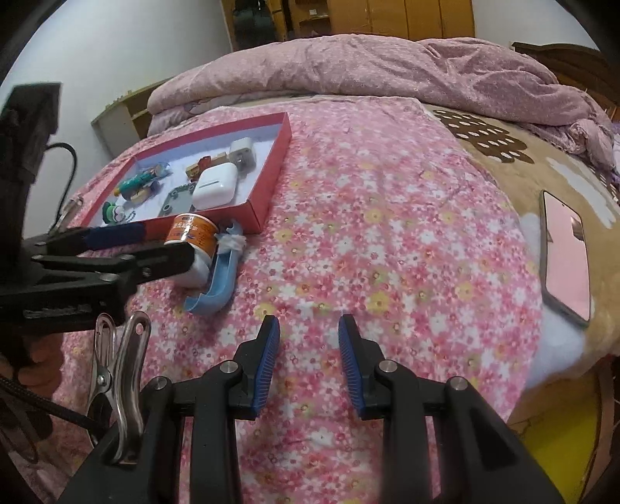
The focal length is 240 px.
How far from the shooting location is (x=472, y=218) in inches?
6.14

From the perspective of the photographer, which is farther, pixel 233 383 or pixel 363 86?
pixel 363 86

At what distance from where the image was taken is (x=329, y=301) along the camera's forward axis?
0.141 metres

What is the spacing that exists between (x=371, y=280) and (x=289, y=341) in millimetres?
60

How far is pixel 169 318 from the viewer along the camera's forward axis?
0.155 metres

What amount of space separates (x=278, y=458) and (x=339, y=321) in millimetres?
85

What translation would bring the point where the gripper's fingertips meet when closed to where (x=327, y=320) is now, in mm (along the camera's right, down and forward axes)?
(9, -2, 6)

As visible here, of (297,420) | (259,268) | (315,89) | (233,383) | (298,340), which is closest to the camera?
(233,383)

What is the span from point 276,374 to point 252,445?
4.6cm

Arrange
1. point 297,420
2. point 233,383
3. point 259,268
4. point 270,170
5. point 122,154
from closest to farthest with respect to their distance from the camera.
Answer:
point 233,383 → point 297,420 → point 259,268 → point 270,170 → point 122,154

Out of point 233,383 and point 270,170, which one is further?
point 270,170

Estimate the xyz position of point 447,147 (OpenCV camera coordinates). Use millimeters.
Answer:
(163, -134, 227)

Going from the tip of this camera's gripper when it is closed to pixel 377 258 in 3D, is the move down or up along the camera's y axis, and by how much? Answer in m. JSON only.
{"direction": "up", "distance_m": 0.038}

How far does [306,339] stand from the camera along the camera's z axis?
0.132 metres

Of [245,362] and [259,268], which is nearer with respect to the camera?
[245,362]

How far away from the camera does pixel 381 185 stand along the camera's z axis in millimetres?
186

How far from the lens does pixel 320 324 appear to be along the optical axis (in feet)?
0.442

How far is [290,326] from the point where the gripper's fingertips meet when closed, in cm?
1.6

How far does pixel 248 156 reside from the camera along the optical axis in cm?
22.7

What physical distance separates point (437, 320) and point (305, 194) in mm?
142

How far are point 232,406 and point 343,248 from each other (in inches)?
4.71

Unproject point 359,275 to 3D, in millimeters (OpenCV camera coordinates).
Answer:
(30, 9, 143)

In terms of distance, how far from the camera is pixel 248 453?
0.096 meters

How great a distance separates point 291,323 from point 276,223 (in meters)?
0.084

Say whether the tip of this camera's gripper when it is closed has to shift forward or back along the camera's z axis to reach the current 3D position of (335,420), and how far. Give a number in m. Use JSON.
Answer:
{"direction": "back", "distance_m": 0.026}

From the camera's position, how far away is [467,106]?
39.3 centimetres

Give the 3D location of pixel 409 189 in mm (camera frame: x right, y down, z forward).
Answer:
(85, -61, 188)
